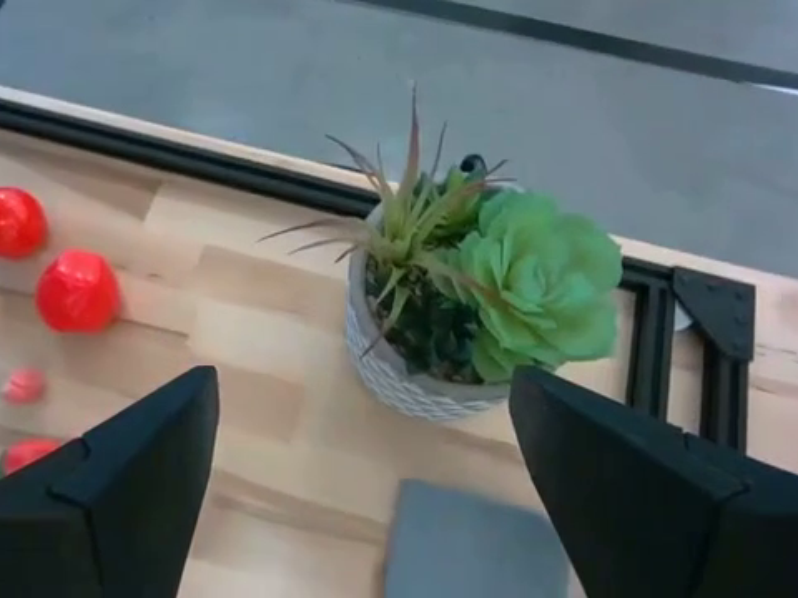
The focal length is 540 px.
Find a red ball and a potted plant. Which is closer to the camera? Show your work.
Red ball: pixel (4, 215), depth ≈ 39.8 cm
Potted plant: pixel (487, 271), depth ≈ 25.6 cm
Depths: 25.6 < 39.8
Closer to the camera: potted plant
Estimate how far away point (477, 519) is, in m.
0.355
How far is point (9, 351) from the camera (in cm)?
40.6
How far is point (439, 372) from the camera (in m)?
0.273
